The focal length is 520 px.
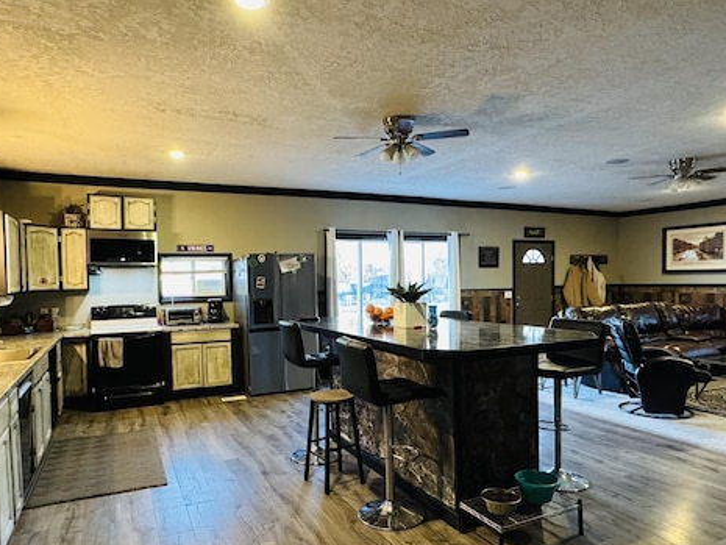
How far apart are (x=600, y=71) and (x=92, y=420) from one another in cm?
531

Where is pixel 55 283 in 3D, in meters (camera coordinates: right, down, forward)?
(-3.34, 0.13, 5.55)

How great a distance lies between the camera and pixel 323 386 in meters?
6.70

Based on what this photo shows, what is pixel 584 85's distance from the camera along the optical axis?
3436mm

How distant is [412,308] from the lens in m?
3.56

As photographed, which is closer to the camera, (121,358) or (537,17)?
(537,17)

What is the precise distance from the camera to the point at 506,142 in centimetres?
483

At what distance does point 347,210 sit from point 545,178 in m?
2.69

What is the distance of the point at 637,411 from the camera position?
5.16 m

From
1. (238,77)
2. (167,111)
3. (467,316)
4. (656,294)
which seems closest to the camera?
(238,77)

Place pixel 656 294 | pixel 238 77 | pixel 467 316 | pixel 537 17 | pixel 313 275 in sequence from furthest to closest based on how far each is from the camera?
pixel 656 294 → pixel 313 275 → pixel 467 316 → pixel 238 77 → pixel 537 17

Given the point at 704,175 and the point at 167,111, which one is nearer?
the point at 167,111

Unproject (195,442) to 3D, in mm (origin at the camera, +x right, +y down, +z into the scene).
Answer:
(-1457, 1487, 4412)

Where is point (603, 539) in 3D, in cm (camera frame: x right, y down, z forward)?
(127, 142, 271)

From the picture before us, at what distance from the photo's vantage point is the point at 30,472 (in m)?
3.39

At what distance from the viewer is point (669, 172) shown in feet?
20.7

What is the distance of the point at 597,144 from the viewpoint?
496cm

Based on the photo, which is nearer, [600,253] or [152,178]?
[152,178]

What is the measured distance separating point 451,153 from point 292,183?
2.26 meters

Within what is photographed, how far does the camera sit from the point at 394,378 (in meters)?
3.24

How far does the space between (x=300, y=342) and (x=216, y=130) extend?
192 centimetres

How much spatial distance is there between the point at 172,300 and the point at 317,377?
6.70 feet

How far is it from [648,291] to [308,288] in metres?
6.90
